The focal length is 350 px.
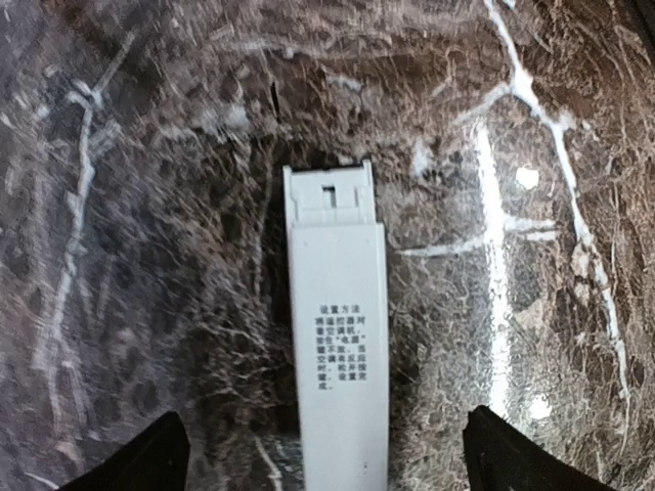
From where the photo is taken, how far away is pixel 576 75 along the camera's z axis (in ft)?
0.43

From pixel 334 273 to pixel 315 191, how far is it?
27mm

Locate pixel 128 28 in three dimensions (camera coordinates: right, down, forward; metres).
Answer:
(-0.112, -0.128, 0.157)

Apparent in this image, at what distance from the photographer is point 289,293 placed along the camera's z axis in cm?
13.5

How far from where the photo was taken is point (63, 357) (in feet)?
0.47

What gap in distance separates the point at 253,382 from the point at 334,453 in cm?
4.6

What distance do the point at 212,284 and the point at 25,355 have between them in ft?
0.44

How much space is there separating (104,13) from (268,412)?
24.8cm

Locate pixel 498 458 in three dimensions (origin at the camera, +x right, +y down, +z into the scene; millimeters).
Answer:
(46, 54, 70)

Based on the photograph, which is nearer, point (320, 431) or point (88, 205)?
point (320, 431)

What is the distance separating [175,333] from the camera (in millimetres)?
138

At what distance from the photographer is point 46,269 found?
0.15 meters

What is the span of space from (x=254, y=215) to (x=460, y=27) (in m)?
0.13

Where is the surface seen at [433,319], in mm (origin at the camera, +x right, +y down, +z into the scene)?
(44, 28, 129)

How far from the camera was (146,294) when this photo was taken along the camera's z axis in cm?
14.1

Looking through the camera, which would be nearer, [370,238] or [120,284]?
[370,238]

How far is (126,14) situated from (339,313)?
0.21 meters

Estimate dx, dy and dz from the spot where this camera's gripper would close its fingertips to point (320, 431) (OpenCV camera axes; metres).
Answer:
(-0.002, 0.006, 0.011)

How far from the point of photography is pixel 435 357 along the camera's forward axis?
128 millimetres

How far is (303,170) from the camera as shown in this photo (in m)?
0.14

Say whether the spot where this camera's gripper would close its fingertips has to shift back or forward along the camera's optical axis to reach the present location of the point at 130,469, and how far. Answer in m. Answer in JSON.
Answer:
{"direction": "back", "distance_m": 0.032}

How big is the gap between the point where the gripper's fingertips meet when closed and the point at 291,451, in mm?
50

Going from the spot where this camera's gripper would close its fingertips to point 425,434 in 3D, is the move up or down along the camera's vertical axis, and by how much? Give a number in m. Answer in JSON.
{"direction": "down", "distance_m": 0.022}

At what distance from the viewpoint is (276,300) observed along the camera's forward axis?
0.14 m
